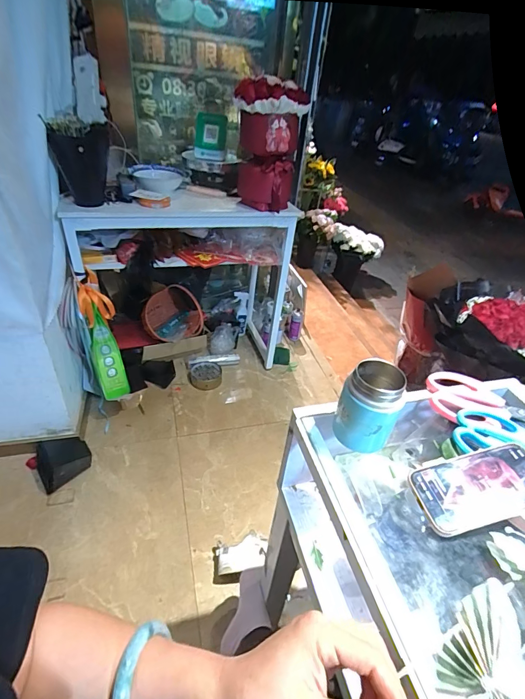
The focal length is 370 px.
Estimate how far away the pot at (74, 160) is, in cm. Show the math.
Opposite edges: (92, 123), (92, 207)
Physical size ≈ 25.7 cm
Size in the image = 207 - 123 = 84 px
Distance = focal length × physical size / size in the image = 370 × 25.7 / 84 = 113.2 cm
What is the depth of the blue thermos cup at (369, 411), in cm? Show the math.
Opposite edges: (388, 362), (350, 450)
Physical size ≈ 11.8 cm
Size in the image = √((388 - 350)² + (450 - 362)²) = 96 px
Distance = focal length × physical size / size in the image = 370 × 11.8 / 96 = 45.5 cm
